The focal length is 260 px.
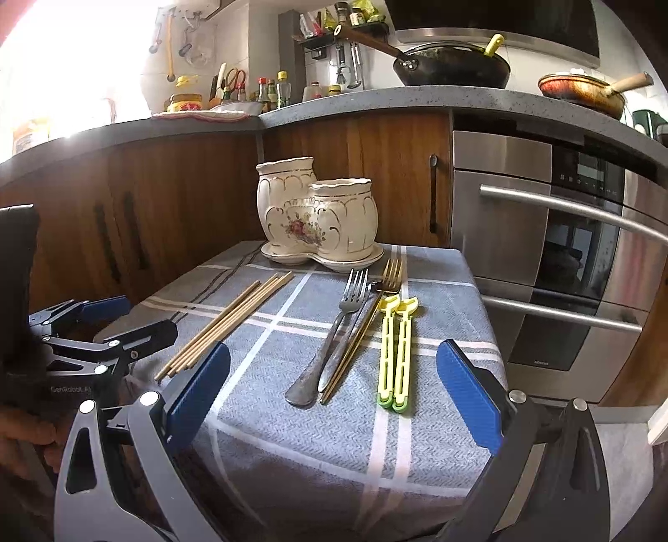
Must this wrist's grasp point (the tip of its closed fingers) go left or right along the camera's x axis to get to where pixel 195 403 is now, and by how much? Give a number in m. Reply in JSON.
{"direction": "left", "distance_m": 0.048}

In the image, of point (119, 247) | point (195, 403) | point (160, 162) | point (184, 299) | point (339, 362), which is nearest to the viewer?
point (195, 403)

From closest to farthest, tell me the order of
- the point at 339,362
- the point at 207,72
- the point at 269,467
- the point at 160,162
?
the point at 269,467 < the point at 339,362 < the point at 160,162 < the point at 207,72

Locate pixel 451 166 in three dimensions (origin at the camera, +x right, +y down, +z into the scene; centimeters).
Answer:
(22.6, -20.2, 41.5)

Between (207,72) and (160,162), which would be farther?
(207,72)

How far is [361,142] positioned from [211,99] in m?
0.804

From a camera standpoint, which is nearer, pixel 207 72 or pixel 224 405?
pixel 224 405

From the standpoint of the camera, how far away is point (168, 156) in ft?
1.311

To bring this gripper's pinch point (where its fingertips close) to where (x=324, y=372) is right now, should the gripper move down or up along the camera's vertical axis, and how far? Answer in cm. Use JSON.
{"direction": "down", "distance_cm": 3.8}

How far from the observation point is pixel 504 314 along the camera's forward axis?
1.498ft

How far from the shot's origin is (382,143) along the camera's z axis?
1.517ft

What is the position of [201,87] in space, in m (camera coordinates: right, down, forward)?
(-0.541, -0.778, 0.759)

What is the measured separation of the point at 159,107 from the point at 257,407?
45.42 inches

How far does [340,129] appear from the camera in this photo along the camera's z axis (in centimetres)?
49.2

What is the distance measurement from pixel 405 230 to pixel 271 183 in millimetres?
307

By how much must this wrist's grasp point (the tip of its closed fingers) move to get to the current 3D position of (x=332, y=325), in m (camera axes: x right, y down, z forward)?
(0.000, 0.011, 0.102)

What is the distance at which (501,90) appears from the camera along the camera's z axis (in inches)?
10.96

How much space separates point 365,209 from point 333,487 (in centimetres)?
28.2

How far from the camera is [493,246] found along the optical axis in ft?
1.405

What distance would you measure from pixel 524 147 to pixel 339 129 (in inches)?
14.99

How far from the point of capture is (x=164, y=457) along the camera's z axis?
1.59 inches

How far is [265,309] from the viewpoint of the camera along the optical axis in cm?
27.5

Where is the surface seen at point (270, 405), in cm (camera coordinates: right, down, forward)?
(-4.1, 9.0, 15.7)

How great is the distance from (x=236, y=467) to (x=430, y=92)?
0.549 metres

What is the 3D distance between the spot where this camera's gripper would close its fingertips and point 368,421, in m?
0.061

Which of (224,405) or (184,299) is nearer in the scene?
(224,405)

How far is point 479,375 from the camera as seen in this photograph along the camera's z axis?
0.249 feet
